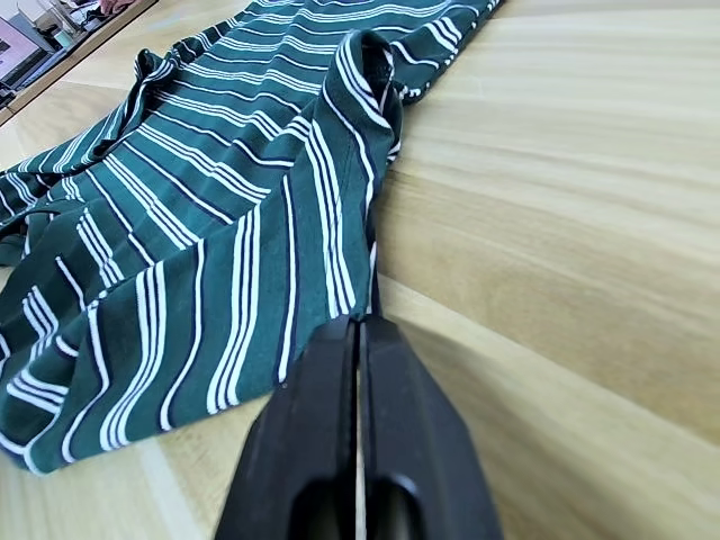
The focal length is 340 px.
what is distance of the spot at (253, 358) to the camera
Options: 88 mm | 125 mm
125 mm

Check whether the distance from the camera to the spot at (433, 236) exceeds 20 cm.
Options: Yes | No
No

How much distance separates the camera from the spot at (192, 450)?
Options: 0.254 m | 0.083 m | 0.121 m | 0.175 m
0.121 m

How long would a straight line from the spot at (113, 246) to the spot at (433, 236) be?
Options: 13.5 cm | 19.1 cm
19.1 cm

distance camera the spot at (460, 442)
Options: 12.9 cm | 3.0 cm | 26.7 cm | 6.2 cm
6.2 cm

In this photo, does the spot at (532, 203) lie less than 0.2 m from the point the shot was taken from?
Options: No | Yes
Yes

